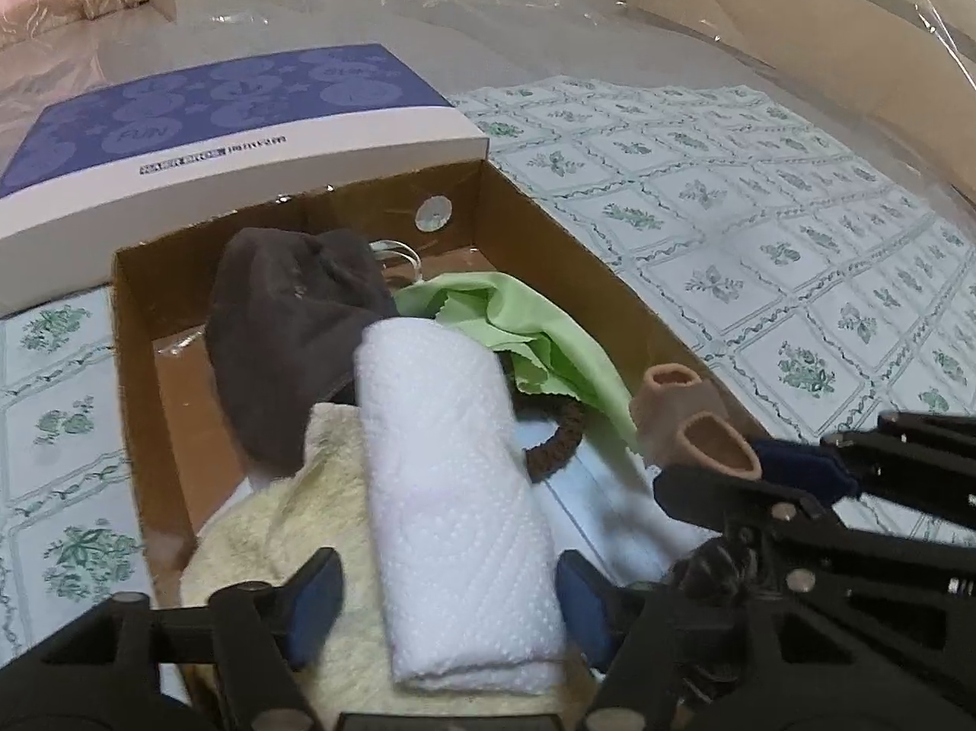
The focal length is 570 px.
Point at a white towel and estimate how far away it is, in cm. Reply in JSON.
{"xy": [458, 522], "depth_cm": 14.1}
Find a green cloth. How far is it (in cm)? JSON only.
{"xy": [496, 309], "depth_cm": 27.3}
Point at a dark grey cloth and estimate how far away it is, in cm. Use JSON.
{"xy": [294, 299], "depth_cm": 20.4}
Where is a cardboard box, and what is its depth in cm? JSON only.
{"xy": [120, 165], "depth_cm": 30.0}
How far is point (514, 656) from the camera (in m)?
0.12
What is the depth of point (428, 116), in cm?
35.2
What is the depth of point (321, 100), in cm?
36.3
